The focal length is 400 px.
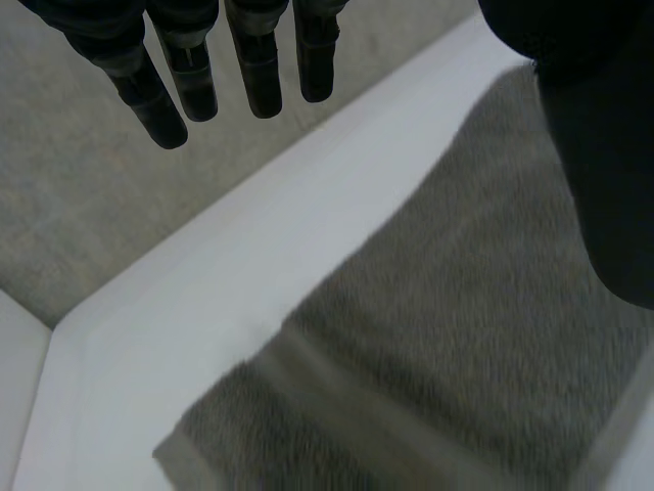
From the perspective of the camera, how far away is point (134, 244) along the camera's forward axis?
2.235ft

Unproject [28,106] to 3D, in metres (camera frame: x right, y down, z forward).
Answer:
(-0.429, -0.203, 0.568)

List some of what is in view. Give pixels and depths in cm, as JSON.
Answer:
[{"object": "towel", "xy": [460, 339], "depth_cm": 20.9}]

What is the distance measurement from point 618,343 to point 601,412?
0.03m

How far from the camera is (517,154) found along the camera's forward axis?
30.5cm

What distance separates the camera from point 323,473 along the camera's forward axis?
0.18 metres

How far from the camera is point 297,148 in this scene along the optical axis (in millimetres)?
733

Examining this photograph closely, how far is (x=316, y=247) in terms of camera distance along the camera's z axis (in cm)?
41.9

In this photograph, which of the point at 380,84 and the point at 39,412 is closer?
the point at 39,412

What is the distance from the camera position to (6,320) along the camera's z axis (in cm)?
55.3

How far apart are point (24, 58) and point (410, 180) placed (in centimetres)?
55.8

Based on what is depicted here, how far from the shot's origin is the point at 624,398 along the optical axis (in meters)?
0.15

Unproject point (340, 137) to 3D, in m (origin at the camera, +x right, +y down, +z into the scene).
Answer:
(0.021, -0.185, 0.668)

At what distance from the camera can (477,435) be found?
16.7 cm

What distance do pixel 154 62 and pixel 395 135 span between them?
1.302 feet

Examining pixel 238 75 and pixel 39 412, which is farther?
pixel 238 75

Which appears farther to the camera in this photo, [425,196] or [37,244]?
[37,244]

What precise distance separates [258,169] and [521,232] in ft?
1.90
